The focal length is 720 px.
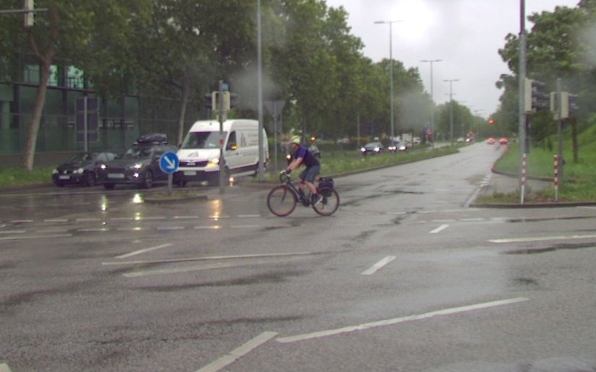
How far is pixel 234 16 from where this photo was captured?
4077cm

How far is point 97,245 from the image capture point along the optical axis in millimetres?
11295

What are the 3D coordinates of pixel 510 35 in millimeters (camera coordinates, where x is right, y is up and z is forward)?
(11900, 8293, 41401)

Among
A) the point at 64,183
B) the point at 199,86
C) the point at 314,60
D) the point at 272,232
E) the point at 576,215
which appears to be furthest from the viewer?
the point at 314,60

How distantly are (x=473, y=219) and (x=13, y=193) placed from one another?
18877mm

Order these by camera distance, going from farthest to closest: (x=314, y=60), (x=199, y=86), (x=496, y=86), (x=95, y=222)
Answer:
(x=314, y=60), (x=199, y=86), (x=496, y=86), (x=95, y=222)

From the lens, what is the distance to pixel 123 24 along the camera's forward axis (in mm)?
29583

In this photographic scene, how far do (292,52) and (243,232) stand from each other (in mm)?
46554

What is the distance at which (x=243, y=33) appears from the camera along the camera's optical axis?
134 feet

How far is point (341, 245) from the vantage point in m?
11.3

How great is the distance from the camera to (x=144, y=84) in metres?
51.6

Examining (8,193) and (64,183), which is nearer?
(8,193)

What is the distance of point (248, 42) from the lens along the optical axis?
1667 inches

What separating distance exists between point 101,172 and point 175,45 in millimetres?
16902

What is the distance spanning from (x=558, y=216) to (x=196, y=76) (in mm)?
28099

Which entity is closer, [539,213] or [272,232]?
[272,232]

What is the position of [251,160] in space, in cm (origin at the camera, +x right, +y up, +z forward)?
(-197, 102, 2951)

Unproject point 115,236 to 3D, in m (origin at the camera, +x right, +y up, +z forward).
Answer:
(-3.20, -0.86, 12.46)

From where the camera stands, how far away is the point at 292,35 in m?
57.8

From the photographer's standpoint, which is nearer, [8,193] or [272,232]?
[272,232]

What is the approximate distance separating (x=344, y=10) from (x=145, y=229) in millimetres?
61754

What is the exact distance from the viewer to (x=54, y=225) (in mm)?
14464

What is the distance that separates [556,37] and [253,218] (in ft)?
96.0
